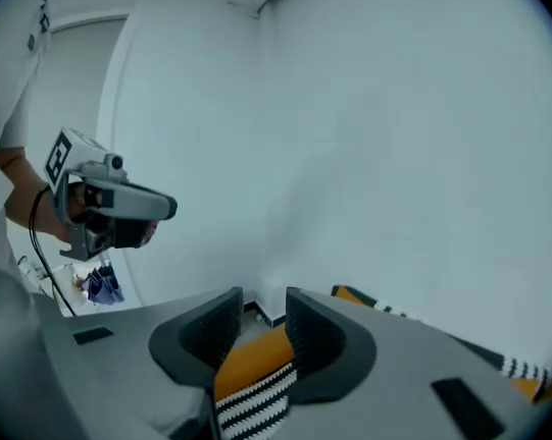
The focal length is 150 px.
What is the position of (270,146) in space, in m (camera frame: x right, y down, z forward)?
(-0.032, -0.520, 1.008)

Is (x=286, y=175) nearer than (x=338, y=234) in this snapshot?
No

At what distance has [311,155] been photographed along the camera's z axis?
786mm

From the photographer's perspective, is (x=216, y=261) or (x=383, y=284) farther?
(x=216, y=261)

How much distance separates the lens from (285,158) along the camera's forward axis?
0.935 m

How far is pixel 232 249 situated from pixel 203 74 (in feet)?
4.260

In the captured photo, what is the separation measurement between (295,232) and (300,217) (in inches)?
4.26

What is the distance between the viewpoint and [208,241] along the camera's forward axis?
3.334 feet

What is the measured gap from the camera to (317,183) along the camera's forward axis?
0.790m

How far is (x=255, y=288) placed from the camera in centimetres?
126.7

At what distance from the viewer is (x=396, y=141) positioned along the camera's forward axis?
18.22 inches

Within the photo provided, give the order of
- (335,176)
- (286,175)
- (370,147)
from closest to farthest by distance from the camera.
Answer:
1. (370,147)
2. (335,176)
3. (286,175)

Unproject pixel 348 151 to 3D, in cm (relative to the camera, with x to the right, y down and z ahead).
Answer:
(33.4, -30.7, 62.8)

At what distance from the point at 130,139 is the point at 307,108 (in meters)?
1.054

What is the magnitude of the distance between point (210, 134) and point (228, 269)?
994 mm

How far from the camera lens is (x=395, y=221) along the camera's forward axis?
0.526m

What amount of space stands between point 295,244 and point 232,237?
0.468 meters

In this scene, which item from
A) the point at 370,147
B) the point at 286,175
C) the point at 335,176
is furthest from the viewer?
the point at 286,175

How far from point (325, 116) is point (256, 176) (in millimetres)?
638

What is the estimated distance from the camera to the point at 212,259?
107.4 cm

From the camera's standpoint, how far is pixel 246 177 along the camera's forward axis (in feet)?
3.567

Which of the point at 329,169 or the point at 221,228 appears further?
the point at 221,228

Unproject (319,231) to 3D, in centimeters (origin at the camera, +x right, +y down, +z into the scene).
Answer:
(23.7, 6.5, 82.3)
